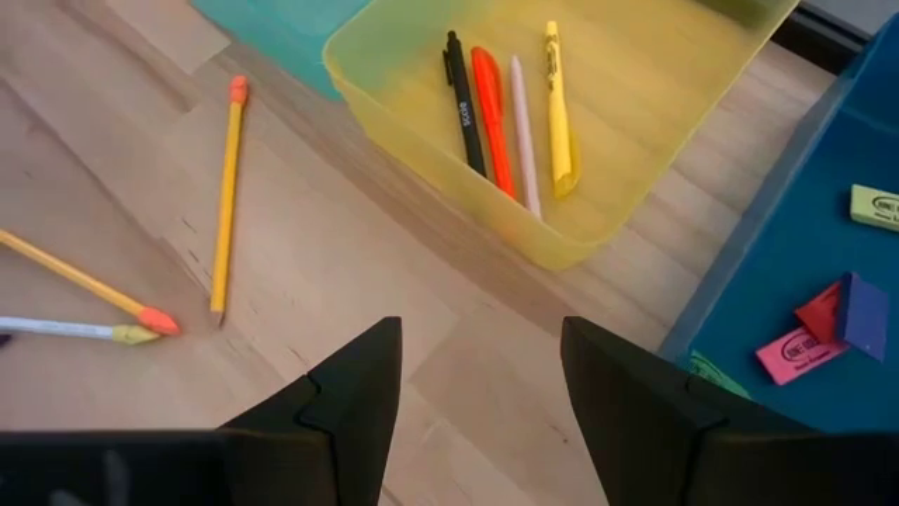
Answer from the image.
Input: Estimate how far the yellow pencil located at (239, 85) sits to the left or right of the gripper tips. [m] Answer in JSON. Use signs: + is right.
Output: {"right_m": -0.160}
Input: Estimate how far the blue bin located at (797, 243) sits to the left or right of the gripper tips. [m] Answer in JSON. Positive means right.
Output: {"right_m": 0.198}
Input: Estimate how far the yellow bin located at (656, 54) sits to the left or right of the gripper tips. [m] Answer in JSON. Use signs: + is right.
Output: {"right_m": 0.138}
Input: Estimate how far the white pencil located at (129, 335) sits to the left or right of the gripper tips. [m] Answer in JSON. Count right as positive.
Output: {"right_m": -0.197}
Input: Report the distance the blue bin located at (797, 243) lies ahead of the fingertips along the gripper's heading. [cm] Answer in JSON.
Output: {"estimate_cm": 16.0}
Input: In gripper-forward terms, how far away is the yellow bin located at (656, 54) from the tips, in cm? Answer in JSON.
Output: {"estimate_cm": 25.8}
